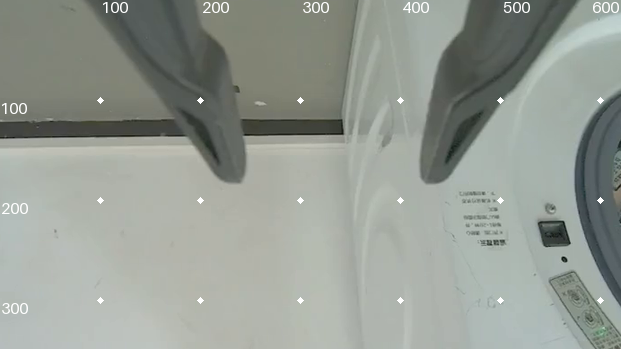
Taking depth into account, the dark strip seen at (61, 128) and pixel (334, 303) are 67.2 centimetres apart.
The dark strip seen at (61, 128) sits 95.7 centimetres from the camera.
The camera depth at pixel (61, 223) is 87.3 centimetres.
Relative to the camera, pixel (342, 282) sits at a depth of 82.9 centimetres.
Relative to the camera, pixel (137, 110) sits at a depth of 95.8 centimetres.
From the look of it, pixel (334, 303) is 81.1 centimetres from the camera.
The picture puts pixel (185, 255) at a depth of 84.8 centimetres.
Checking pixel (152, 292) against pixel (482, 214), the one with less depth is pixel (482, 214).
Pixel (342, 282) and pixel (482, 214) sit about 53.1 centimetres from each other.
